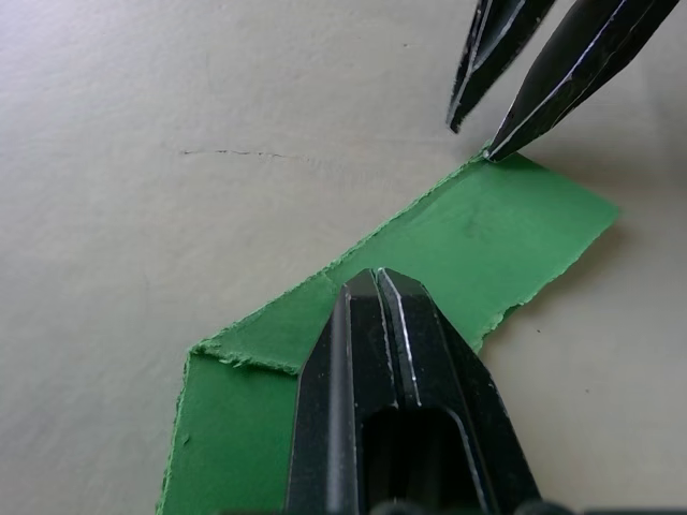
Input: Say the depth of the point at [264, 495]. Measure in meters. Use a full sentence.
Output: The camera sees the point at [264, 495] at a depth of 0.075 m.
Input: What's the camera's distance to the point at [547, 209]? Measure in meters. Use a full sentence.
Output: The z-distance from the camera to the point at [547, 209] is 0.120 m.
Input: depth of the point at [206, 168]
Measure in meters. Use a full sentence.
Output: The range from the camera to the point at [206, 168] is 0.123 m.
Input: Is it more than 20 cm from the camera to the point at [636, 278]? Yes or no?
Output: No.
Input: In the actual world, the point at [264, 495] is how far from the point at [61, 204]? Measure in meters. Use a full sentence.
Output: The actual distance between the point at [264, 495] and the point at [61, 204] is close to 0.094 m.
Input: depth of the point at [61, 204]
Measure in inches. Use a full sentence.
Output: The point at [61, 204] is at a depth of 4.5 in.
